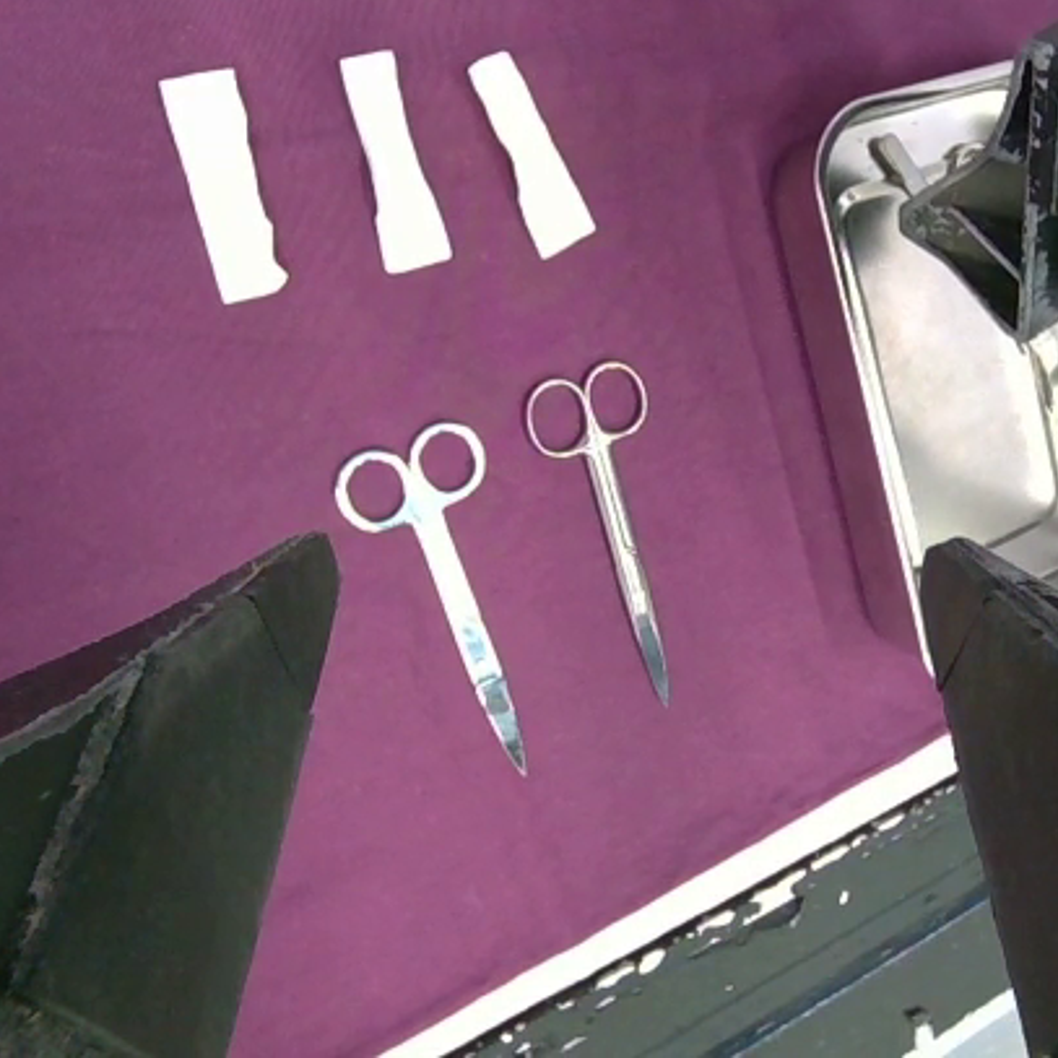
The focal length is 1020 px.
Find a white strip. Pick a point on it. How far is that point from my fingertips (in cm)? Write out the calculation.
Where the fingertips would meet: at (630, 566), depth ≈ 14.9 cm
White strip: at (204, 102), depth ≈ 31.8 cm
Ahead = object depth - fingertip depth = 31.8 - 14.9 = 16.9 cm
Right of the fingertips ≈ -13.3 cm
Down from the fingertips ≈ -12.4 cm
Straight-line distance = √(ahead² + right² + down²) = √(16.9² + (-13.3)² + (-12.4)²) = 24.8 cm
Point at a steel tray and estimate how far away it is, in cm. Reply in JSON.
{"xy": [1041, 448], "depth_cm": 47.1}
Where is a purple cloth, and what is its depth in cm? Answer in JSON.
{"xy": [42, 435], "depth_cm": 31.0}
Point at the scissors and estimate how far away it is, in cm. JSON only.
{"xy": [422, 505], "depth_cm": 35.9}
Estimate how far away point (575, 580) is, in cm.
38.6
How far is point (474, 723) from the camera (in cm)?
37.5
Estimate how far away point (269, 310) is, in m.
0.333
